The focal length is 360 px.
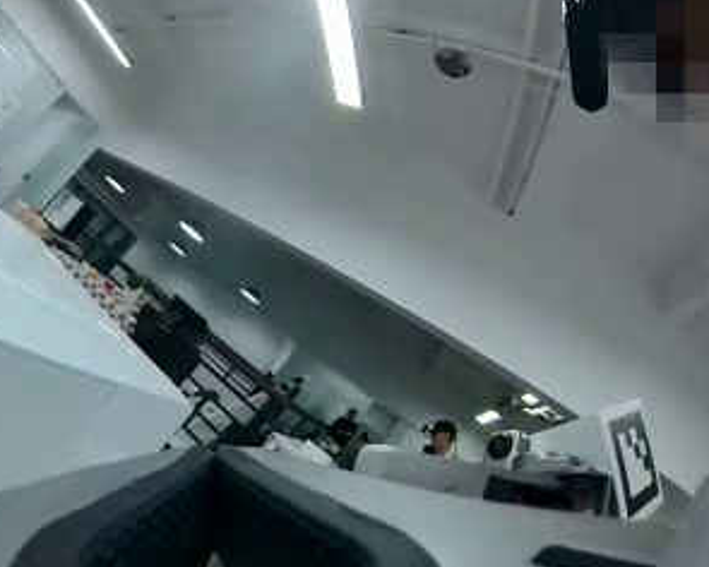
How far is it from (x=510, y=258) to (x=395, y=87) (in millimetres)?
1753

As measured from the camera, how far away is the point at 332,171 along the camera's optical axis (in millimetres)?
3674

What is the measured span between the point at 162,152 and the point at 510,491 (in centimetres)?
486.1

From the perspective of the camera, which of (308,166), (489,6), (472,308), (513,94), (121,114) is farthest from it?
(121,114)

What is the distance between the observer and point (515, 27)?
2.16 m

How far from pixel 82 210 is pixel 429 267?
3.29 metres

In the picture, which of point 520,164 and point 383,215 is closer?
point 520,164

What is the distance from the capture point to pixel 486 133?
2995 mm

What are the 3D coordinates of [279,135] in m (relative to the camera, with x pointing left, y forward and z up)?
(0.760, 3.875, 1.674)

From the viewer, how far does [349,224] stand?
11.418 feet

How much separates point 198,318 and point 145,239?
12.633 ft

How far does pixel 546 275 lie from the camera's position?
3224 millimetres

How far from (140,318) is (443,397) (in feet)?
14.53

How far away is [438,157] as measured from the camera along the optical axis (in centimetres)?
349.6

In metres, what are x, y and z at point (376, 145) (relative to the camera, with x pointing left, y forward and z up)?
(-0.271, 3.720, 1.401)

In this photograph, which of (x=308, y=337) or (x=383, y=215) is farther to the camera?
(x=308, y=337)

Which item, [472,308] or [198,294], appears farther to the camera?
[198,294]

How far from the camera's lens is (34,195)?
3.61 m

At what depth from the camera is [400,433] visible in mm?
5399

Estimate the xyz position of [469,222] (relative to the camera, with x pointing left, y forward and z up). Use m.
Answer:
(-1.046, 3.404, 0.535)

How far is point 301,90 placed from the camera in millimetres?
3647

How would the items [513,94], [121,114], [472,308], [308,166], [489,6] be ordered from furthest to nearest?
1. [121,114]
2. [308,166]
3. [472,308]
4. [513,94]
5. [489,6]

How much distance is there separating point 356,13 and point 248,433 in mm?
3573
